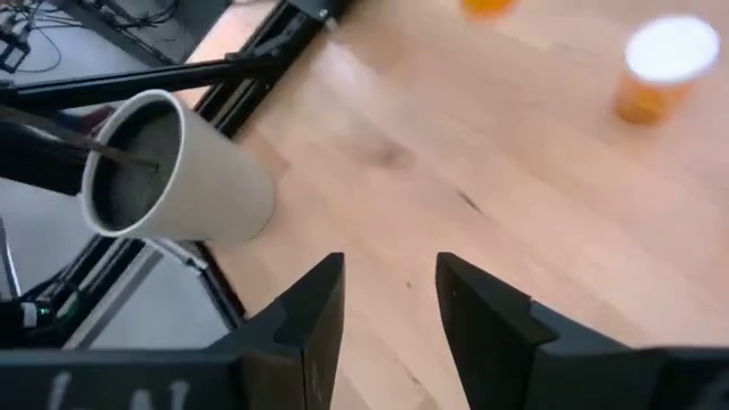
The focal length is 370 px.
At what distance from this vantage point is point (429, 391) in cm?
28.4

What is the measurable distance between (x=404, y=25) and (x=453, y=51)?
7.3 centimetres

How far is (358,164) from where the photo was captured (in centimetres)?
37.3

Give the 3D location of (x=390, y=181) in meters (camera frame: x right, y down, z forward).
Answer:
(0.022, -0.023, 0.351)

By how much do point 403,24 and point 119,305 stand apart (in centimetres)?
51.8

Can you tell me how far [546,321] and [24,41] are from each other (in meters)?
2.601

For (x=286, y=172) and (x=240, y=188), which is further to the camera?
(x=286, y=172)

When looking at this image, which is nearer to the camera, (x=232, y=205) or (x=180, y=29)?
(x=232, y=205)

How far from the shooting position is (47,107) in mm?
329

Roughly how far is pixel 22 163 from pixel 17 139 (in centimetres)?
2.6

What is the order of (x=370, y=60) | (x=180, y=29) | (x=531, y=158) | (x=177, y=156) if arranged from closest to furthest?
(x=531, y=158) → (x=177, y=156) → (x=370, y=60) → (x=180, y=29)

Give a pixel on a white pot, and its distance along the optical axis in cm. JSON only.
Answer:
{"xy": [171, 171], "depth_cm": 33.0}

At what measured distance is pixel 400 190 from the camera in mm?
344

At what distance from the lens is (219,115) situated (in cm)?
48.0

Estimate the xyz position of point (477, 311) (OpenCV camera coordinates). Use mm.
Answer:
(23, 22, 77)

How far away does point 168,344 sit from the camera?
1.433 ft

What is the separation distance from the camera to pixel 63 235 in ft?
2.239

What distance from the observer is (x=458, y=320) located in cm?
9.0
